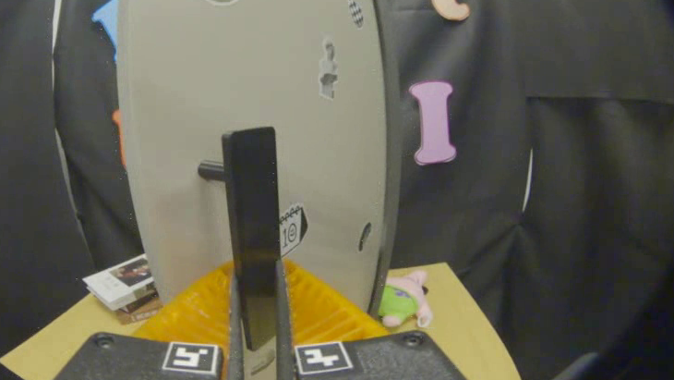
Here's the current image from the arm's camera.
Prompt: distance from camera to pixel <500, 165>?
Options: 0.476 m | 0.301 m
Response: 0.476 m

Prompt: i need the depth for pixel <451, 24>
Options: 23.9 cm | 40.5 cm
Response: 40.5 cm

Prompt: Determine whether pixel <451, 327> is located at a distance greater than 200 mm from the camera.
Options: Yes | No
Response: Yes

